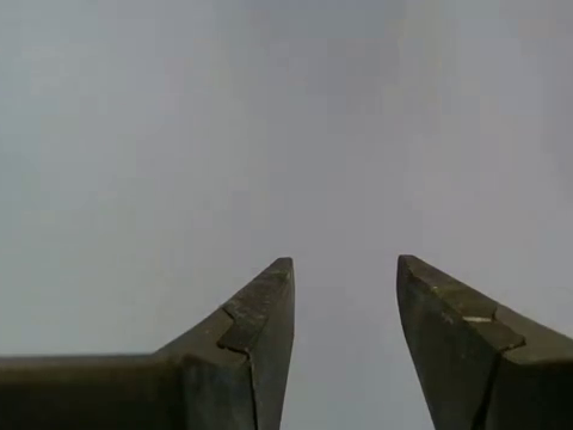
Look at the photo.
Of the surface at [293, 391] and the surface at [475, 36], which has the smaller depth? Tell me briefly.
The surface at [293, 391] is the nearer one.

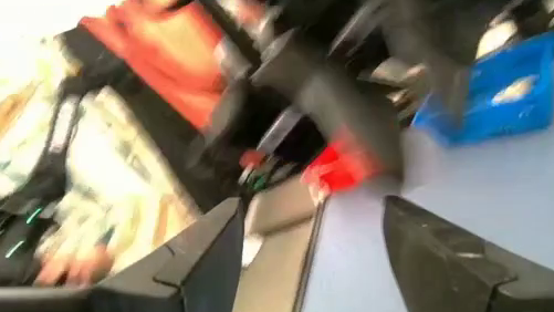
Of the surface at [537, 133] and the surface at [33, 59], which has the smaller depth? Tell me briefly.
The surface at [537, 133] is the nearer one.

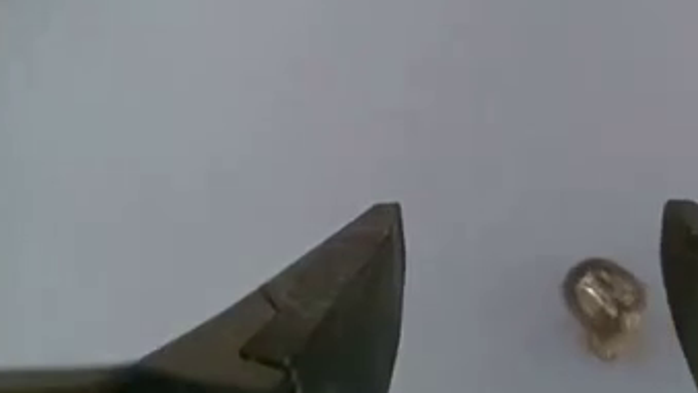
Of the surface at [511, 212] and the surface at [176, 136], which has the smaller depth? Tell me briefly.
The surface at [511, 212] is the nearer one.

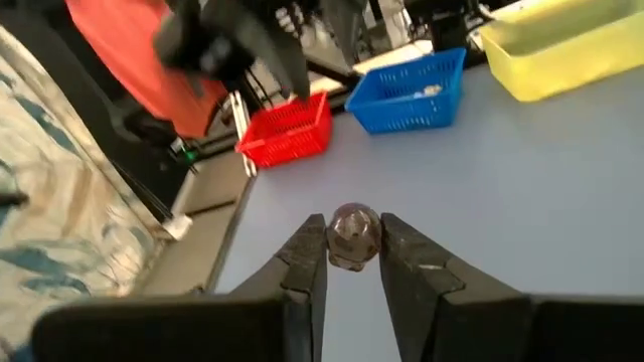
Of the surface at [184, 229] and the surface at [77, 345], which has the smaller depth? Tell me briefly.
The surface at [77, 345] is the nearer one.

